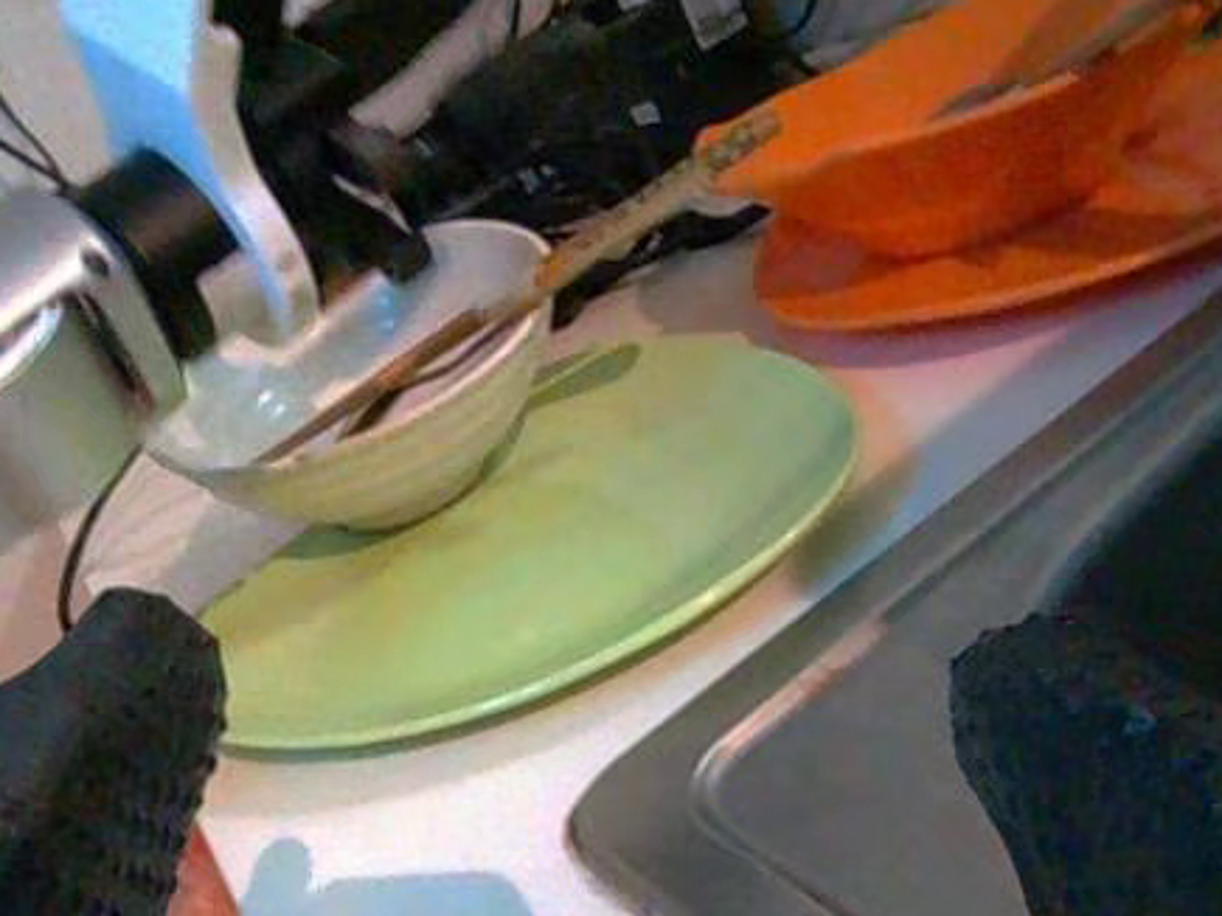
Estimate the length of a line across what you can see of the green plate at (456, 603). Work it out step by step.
Physical span ≈ 20.5 cm
Edge pixels: (234, 744), (822, 374)
Span in the image = √((822 − 234)² + (744 − 374)²) = 695 px
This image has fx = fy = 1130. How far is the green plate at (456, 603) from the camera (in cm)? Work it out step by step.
Distance = focal length × physical span / span in the image = 1130 × 20.5 / 695 = 33.3 cm
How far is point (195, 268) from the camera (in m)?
0.247
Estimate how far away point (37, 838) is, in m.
0.067
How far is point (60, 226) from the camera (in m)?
0.233
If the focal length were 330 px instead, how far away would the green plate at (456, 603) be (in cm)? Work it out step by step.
Distance = focal length × physical span / span in the image = 330 × 20.5 / 695 = 9.7 cm
